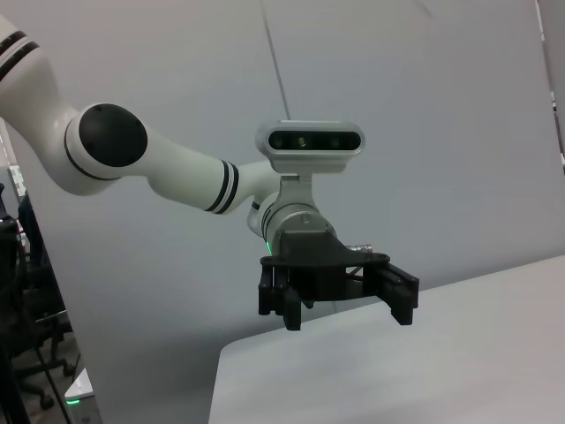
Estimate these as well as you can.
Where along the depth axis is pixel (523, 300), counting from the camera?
roughly 755 mm

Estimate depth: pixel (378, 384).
roughly 625 mm

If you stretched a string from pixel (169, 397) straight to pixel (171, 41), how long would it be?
roughly 567 mm

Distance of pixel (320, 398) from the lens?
roughly 624 mm

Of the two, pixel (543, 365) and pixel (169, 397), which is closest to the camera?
pixel (543, 365)

